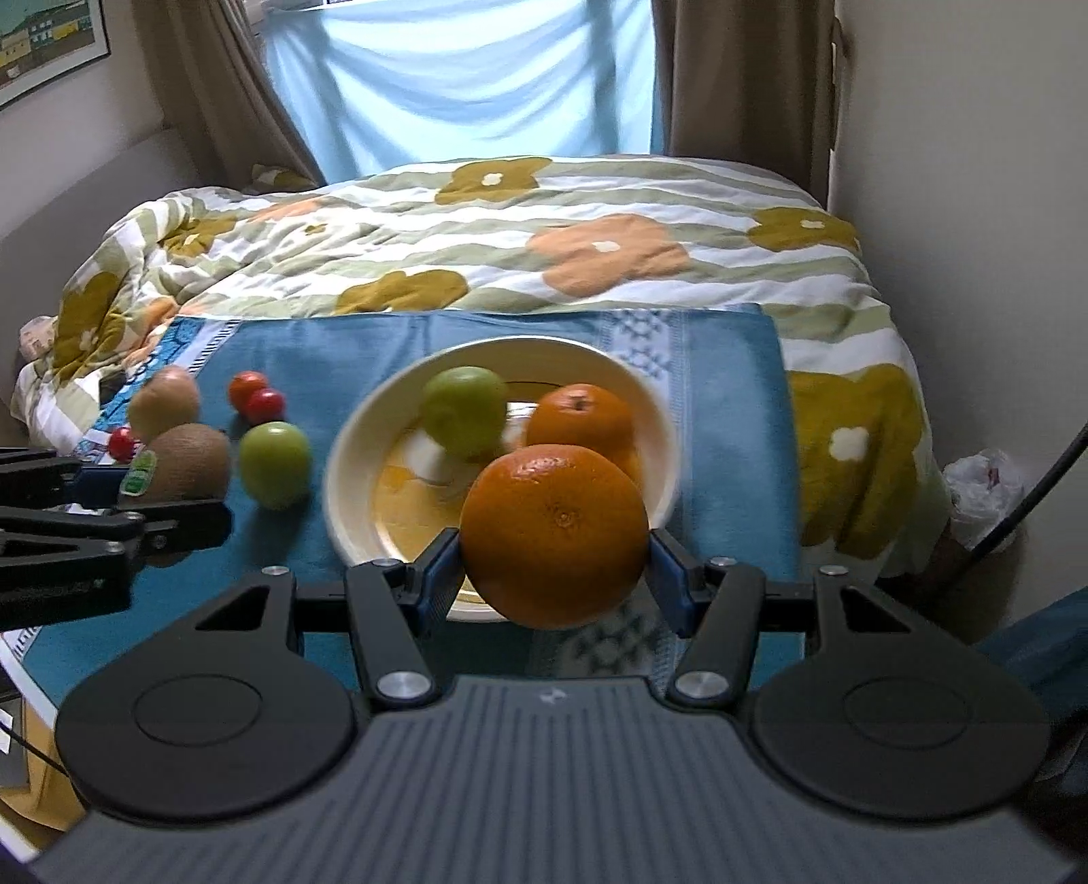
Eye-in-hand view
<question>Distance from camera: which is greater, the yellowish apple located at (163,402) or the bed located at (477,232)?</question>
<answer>The bed</answer>
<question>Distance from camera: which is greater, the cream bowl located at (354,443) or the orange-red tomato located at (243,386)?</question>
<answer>The orange-red tomato</answer>
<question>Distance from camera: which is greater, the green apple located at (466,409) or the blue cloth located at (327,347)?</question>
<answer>The blue cloth</answer>
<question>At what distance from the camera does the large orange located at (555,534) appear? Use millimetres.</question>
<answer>About 118 millimetres</answer>
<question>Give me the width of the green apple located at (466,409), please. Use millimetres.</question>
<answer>About 52 millimetres</answer>
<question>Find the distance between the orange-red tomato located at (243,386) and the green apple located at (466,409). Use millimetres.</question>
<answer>About 214 millimetres</answer>
